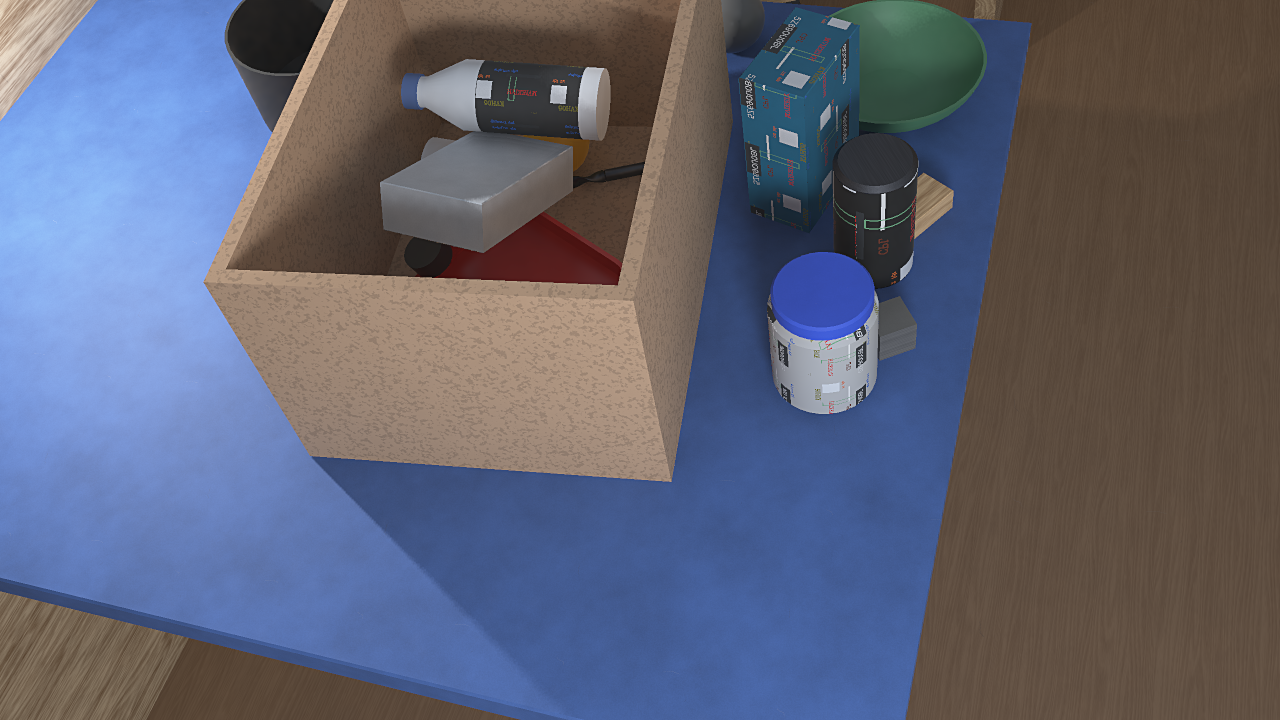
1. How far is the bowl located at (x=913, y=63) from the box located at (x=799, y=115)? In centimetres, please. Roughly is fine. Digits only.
27
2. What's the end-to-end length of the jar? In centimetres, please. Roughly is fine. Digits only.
13
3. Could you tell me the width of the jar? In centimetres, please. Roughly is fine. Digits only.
8
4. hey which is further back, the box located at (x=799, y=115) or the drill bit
drill bit
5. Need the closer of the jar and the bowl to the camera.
jar
